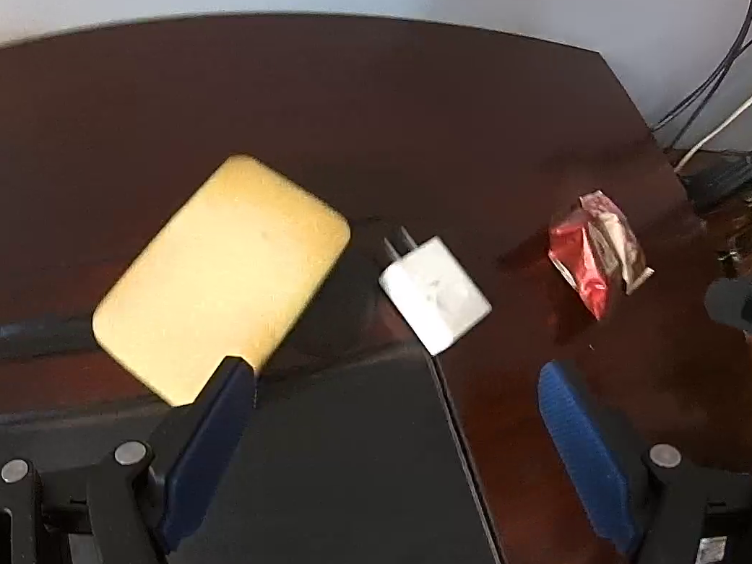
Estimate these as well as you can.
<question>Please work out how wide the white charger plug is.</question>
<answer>4.0cm</answer>
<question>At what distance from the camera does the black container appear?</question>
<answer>18.2cm</answer>
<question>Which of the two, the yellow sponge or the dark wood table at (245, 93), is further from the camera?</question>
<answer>The dark wood table</answer>
